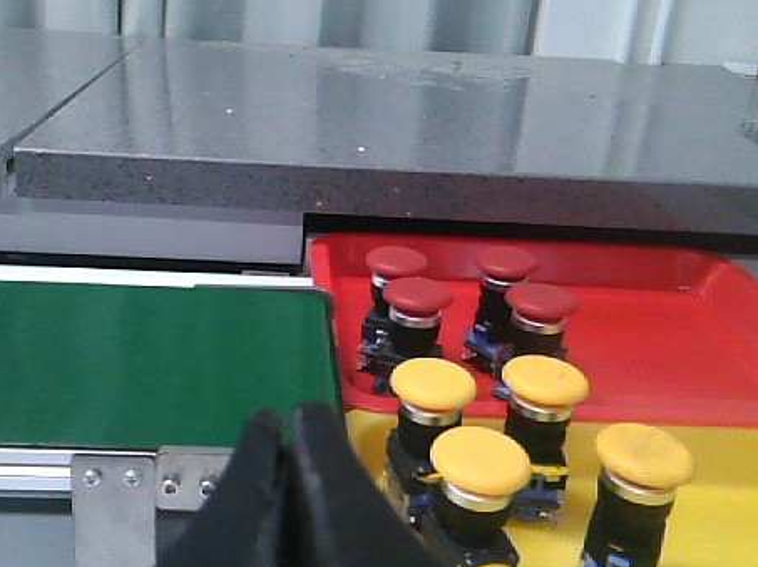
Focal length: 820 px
Teleop here, how wide is the yellow button at 432,383 so I can set the jaws? Report lengths in mm.
36
How much distance separates the camera from the red button at 414,295? Report lengths in mm.
449
Depth comparison between the red tray and the yellow button at 432,383: which is farther?
red tray
